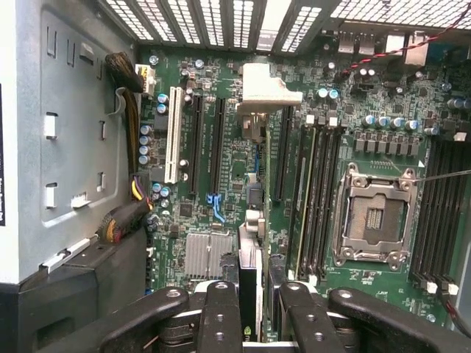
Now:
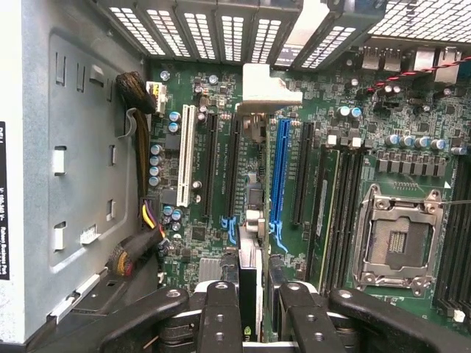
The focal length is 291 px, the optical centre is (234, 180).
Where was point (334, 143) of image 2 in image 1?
[312, 122]
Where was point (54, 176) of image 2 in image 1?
[45, 139]
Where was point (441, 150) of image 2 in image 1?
[414, 130]
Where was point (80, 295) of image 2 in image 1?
[71, 253]
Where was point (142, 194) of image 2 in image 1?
[132, 171]
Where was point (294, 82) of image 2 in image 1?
[275, 66]
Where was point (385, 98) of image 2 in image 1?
[362, 81]
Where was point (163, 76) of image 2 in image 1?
[152, 61]
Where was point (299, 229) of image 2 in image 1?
[280, 205]
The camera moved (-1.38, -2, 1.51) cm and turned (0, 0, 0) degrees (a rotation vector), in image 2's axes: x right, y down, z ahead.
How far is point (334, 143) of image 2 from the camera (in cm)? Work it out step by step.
Match in image 1: (312, 122)
Lens distortion: small
Corrected for the turn = (312, 122) rotated by (0, 0, 0) degrees = (312, 122)
Shift in x = 312 − 334 = -22 px
Pixels from centre = 312 − 234 = 78 px
Depth = (focal length × move right − pixels from centre × move ahead) ÷ shift = (291 × (-1.38) − 78 × 1.51) ÷ (-22) = (-401.58 − 117.78) ÷ (-22) = -519.36 ÷ (-22) = 23.6 cm
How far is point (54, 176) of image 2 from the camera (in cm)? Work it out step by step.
Match in image 1: (45, 139)
Lens distortion: small
Corrected for the turn = (45, 139) rotated by (0, 0, 0) degrees = (45, 139)
Shift in y = 139 − 176 = -37 px
Pixels from centre = 139 − 180 = -41 px
Depth = (focal length × move down − pixels from centre × move ahead) ÷ shift = (291 × (-2) − (-41) × 1.51) ÷ (-37) = (-582 − (-61.91)) ÷ (-37) = -520.09 ÷ (-37) = 14.1 cm
